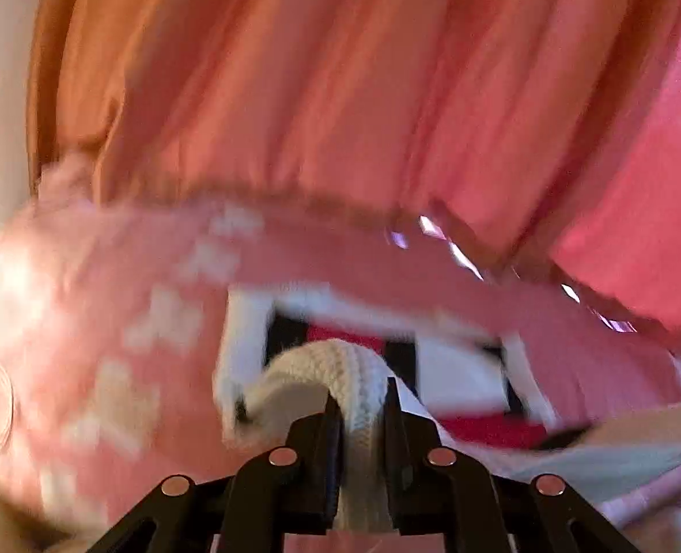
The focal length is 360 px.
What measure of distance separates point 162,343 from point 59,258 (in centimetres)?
25.9

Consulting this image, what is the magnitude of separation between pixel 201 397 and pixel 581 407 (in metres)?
0.624

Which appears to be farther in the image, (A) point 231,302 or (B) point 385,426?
(A) point 231,302

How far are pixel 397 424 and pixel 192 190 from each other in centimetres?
63.3

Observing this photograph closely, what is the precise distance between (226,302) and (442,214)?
521mm

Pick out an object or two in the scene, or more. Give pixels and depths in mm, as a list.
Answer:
- small white knit garment (456, 366): 491 mm
- pink bedspread (76, 326): 362 mm

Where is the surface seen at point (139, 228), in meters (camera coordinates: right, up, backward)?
(-0.351, 0.088, -0.548)

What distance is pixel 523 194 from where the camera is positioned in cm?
62.9

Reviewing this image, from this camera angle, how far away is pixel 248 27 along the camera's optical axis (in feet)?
1.408

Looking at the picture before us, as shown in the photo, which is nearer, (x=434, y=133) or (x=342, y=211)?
(x=434, y=133)

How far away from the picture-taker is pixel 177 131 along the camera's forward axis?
529mm

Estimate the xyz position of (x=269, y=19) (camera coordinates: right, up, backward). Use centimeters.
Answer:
(-11.2, 38.6, -42.6)

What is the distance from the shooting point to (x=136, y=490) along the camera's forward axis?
25.0cm

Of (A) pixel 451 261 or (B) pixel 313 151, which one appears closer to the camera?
(B) pixel 313 151

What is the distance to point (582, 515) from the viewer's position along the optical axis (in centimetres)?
4.7

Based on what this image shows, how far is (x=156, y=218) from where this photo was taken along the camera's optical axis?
580 mm

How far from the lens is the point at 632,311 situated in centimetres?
74.3

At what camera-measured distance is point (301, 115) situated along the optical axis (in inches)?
22.22
